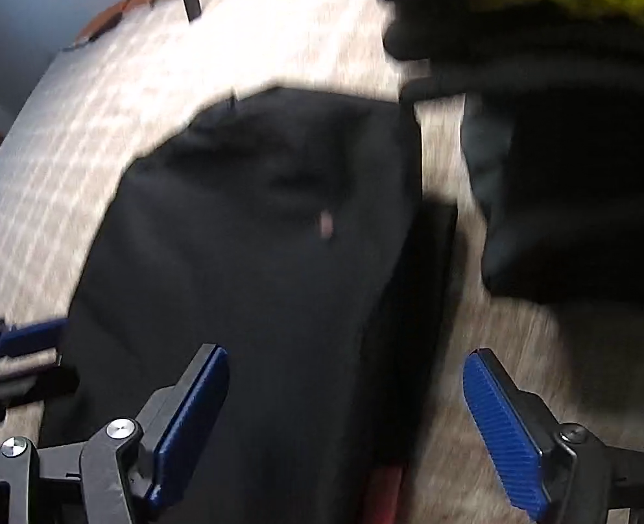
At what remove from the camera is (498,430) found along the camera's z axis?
3.38 inches

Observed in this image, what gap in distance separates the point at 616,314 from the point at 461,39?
11.4cm

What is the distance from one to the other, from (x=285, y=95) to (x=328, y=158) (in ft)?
0.125

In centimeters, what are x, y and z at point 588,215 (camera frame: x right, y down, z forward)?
(6.5, -1.1, 8.1)

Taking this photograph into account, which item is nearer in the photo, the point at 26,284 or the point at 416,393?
the point at 416,393

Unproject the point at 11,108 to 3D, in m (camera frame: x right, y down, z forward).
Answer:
(-1.310, -0.609, 1.201)

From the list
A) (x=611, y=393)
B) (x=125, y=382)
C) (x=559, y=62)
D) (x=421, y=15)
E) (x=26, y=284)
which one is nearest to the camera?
(x=559, y=62)

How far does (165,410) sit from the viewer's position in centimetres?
8.0

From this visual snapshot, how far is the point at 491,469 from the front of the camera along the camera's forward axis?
122 millimetres

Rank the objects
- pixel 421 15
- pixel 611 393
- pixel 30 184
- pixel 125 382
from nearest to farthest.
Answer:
pixel 421 15
pixel 611 393
pixel 125 382
pixel 30 184

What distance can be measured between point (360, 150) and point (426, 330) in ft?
0.229

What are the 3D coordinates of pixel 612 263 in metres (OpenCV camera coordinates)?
(0.077, 0.001, 0.086)

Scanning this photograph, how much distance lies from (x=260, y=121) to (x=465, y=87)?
0.095m

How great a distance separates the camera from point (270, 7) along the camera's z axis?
273 millimetres

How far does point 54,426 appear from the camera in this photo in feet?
0.533

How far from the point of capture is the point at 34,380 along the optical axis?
0.460 ft

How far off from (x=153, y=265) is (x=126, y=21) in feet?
1.407

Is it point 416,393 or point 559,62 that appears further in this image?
point 416,393

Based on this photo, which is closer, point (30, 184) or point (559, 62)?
point (559, 62)

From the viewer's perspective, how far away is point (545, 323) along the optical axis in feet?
0.432

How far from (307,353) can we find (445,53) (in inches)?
3.85

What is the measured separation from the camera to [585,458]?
61mm

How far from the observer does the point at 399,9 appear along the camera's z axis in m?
0.092
